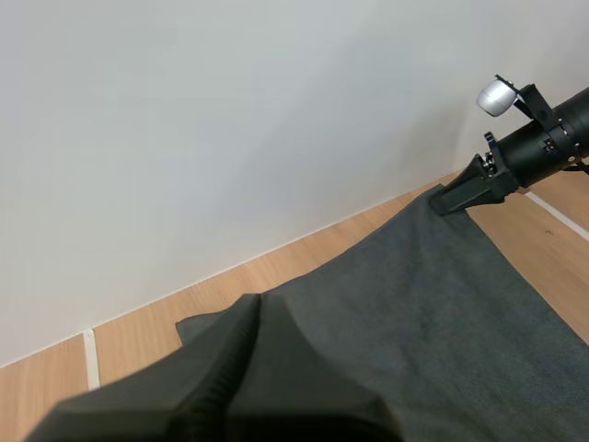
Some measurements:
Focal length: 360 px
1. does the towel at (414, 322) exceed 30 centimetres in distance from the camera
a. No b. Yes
b
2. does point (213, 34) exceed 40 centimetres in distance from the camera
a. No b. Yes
a
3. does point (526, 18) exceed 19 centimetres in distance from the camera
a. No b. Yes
b
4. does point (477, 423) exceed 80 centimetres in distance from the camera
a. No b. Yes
a
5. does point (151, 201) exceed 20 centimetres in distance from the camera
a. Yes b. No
a
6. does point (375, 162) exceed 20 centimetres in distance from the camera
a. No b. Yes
b
